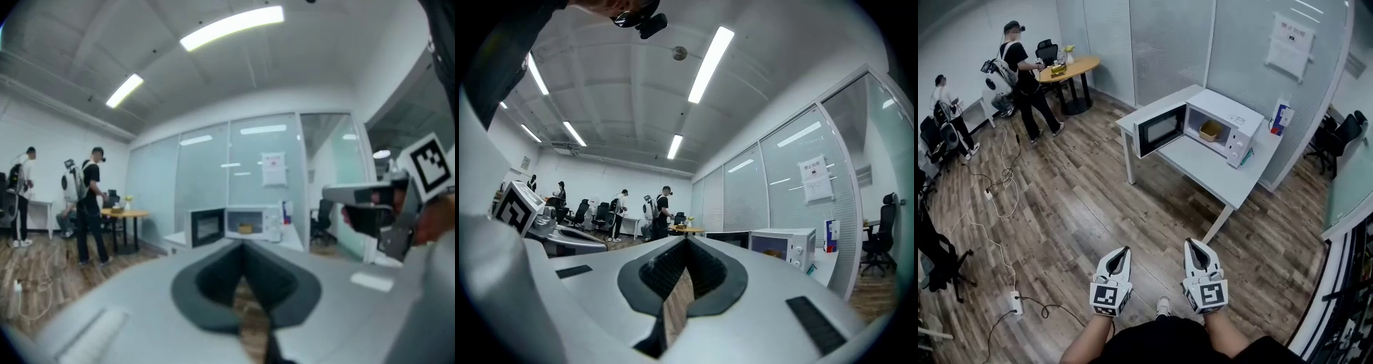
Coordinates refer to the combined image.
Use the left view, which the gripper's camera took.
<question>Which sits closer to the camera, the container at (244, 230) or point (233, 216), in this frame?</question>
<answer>container at (244, 230)</answer>
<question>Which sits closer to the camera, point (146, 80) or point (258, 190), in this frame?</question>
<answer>point (258, 190)</answer>
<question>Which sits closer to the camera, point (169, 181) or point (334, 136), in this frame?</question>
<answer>point (334, 136)</answer>
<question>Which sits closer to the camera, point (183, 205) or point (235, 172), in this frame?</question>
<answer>point (235, 172)</answer>
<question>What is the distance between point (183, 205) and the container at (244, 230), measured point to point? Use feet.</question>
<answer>4.9</answer>
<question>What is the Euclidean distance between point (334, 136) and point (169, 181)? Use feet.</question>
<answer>10.0</answer>
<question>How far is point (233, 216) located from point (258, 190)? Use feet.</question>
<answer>2.4</answer>
